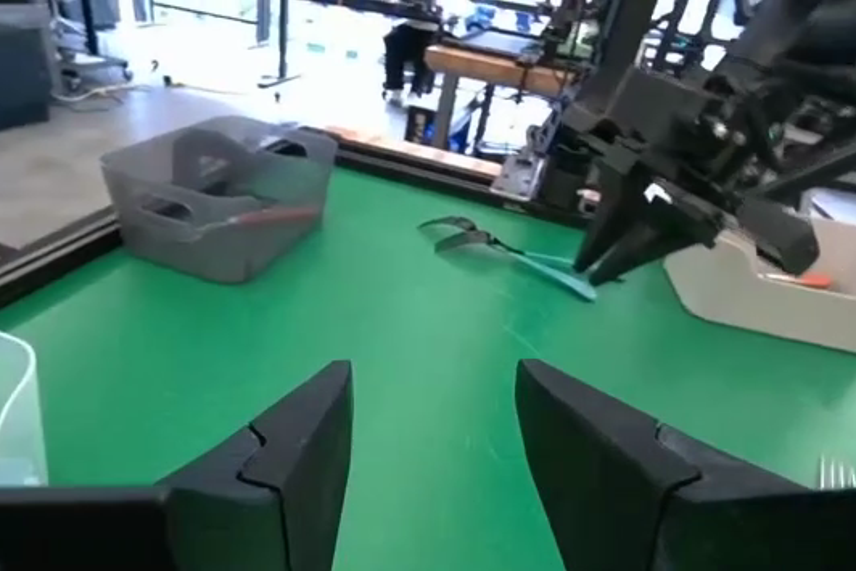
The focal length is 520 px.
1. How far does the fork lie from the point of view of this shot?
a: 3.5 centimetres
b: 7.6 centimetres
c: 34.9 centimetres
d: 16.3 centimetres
c
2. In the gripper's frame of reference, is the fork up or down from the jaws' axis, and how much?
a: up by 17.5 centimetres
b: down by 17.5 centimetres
b
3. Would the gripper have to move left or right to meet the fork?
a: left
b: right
b
